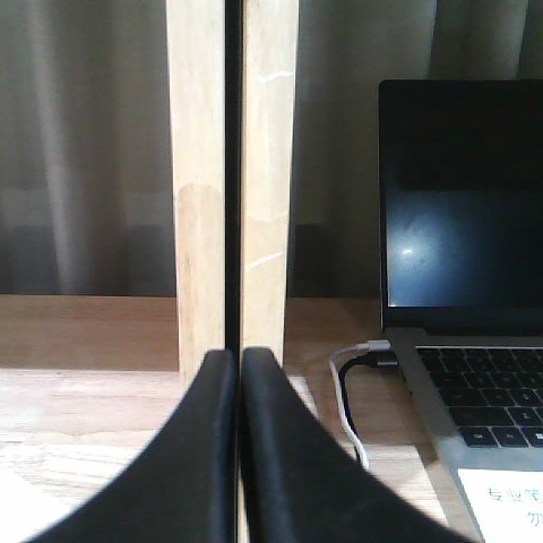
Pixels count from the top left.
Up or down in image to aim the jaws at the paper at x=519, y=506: Down
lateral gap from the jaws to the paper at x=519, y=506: Right 6.2 inches
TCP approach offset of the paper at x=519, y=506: 5.0 inches
